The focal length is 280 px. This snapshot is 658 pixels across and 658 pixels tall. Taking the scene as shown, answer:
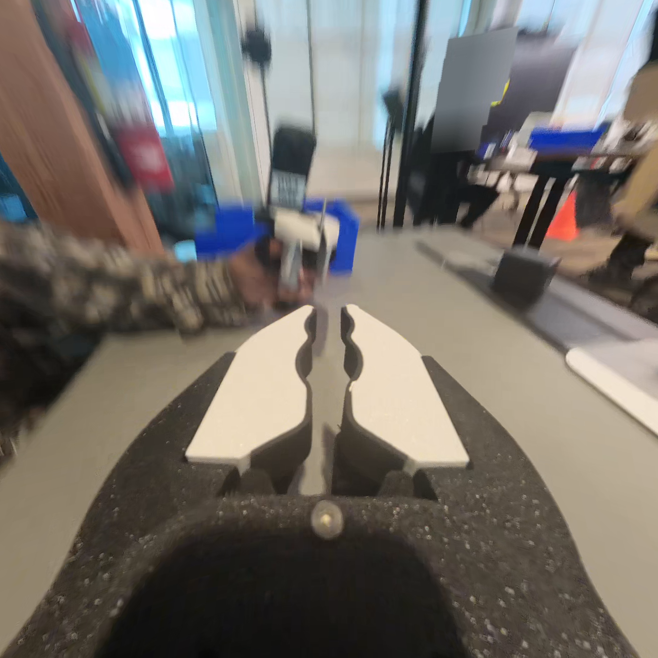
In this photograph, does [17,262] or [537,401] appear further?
[17,262]

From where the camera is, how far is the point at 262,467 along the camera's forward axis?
0.065 m

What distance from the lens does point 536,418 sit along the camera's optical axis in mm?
266

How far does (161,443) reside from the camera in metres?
0.065

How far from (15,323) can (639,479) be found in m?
0.653

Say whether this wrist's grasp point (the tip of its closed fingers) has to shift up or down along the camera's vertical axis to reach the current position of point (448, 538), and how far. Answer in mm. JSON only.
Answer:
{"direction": "down", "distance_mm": 45}

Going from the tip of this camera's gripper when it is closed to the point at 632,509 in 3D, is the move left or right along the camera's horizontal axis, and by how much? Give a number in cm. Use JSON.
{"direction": "right", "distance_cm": 22.2}

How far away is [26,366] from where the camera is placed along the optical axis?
0.349 m

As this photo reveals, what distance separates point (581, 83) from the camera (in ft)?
15.168

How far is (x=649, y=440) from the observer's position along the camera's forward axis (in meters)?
0.246

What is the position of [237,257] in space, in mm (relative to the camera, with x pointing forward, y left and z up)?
(333, 111, 87)

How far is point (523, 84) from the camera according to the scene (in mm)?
3397

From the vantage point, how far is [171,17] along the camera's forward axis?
3.037m

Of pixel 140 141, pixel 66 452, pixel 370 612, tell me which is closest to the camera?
pixel 370 612

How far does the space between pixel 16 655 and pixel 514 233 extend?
3.915m

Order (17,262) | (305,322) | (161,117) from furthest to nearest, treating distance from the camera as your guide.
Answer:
1. (161,117)
2. (17,262)
3. (305,322)

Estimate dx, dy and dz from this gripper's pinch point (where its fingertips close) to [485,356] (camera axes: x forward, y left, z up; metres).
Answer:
(0.196, -0.193, -0.044)

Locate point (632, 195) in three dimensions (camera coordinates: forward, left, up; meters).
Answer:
(0.283, -0.311, 0.137)

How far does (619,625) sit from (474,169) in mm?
2648

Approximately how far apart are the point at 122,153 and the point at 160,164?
2.87 inches

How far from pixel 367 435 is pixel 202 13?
15.907 ft

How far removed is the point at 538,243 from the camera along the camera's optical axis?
2172 millimetres

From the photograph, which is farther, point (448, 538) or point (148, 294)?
point (148, 294)

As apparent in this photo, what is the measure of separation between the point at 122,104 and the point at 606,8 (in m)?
7.205

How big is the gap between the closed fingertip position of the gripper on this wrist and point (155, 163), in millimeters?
759

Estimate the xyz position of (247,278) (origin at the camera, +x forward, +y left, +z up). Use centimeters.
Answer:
(33.5, 9.9, 6.1)

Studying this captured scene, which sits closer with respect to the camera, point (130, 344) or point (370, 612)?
point (370, 612)
